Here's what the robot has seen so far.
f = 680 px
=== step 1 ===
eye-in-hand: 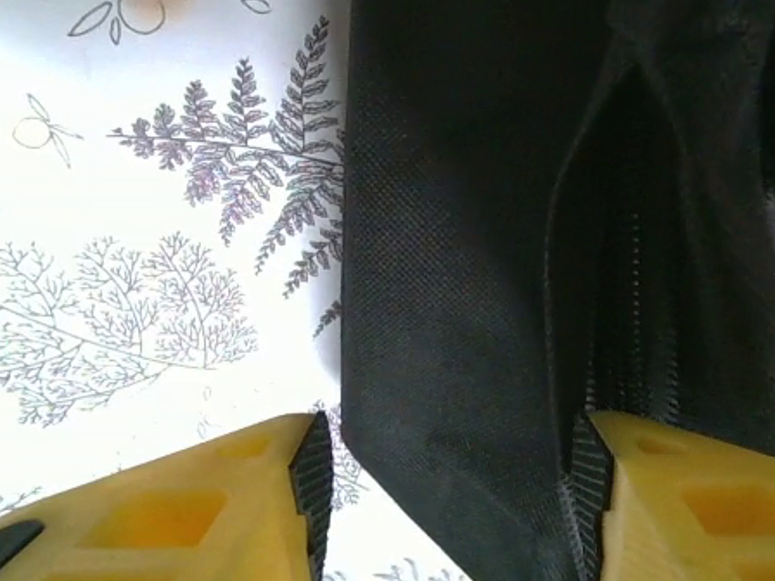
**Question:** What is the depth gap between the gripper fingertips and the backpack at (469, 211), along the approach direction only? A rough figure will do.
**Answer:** 3 cm

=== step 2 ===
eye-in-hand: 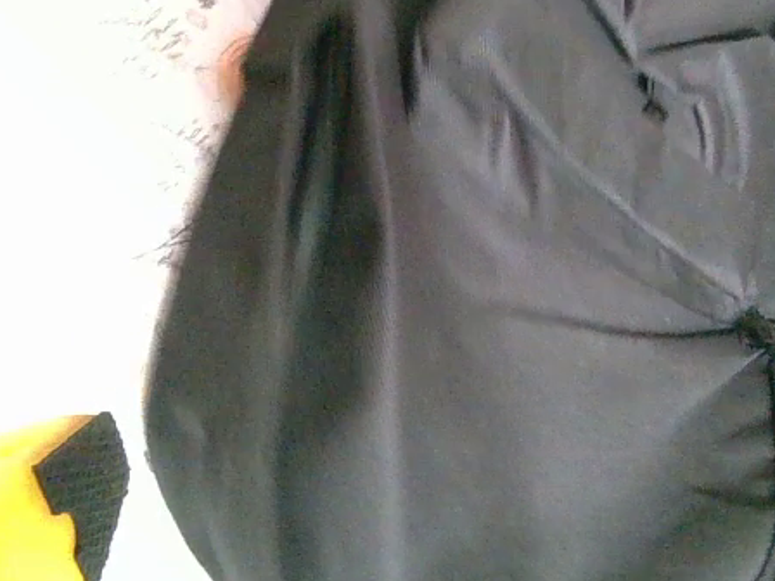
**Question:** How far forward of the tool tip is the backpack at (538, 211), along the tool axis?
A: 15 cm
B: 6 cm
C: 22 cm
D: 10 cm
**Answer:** C: 22 cm

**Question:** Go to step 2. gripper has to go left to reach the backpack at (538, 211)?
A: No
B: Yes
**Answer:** A: No

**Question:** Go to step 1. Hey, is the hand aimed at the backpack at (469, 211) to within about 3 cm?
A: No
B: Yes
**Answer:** B: Yes

